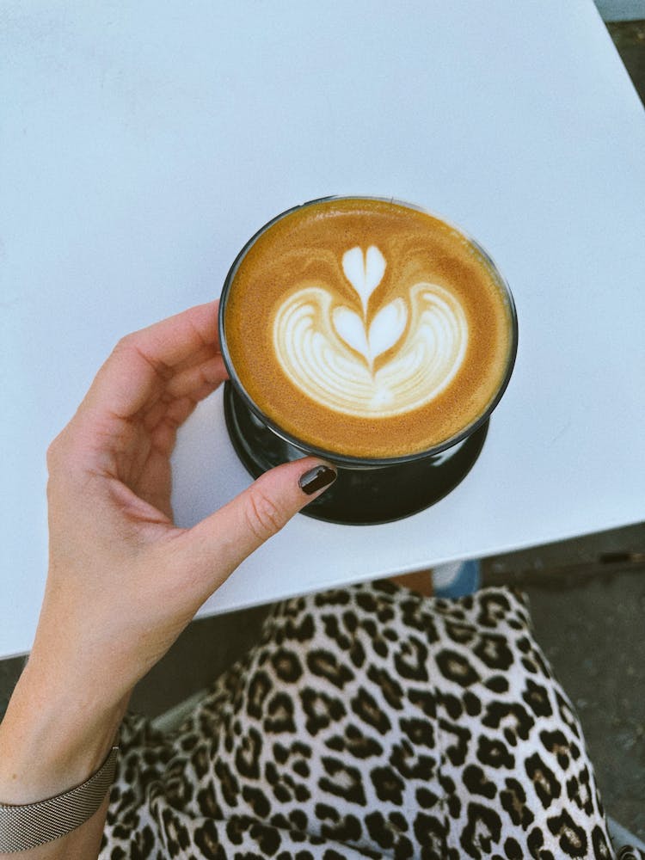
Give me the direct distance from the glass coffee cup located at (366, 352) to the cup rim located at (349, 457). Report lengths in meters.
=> 0.039 meters.
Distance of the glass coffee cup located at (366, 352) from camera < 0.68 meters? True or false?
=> True.
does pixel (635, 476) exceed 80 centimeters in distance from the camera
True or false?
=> False.
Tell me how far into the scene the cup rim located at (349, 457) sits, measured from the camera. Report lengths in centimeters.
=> 30.4 centimeters.
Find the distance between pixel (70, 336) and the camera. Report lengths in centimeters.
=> 36.4 centimeters.
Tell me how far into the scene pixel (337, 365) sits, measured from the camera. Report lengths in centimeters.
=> 32.3 centimeters.
